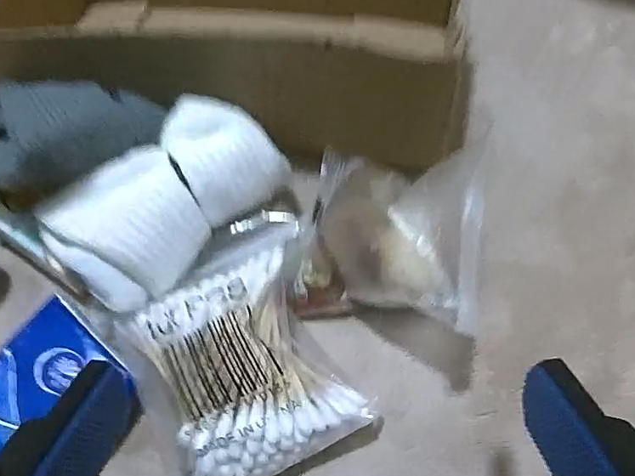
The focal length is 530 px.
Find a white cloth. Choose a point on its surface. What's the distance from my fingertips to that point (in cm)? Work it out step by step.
Where the fingertips would meet: pixel (328, 362), depth: about 12.9 cm
White cloth: pixel (230, 163), depth: about 19.0 cm
Forward = object depth - fingertip depth = 19.0 - 12.9 = 6.1 cm
Right of the fingertips: about -3.5 cm
Down from the fingertips: about -5.6 cm
Straight-line distance = sqrt(forward^2 + right^2 + down^2) = sqrt(6.1^2 + (-3.5)^2 + (-5.6)^2) = 9.0 cm
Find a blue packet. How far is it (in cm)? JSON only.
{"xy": [32, 371], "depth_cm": 17.1}
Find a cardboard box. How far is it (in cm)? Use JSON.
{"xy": [325, 18], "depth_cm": 30.1}
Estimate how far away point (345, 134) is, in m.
0.219
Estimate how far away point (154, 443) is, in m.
0.173
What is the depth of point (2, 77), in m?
0.232
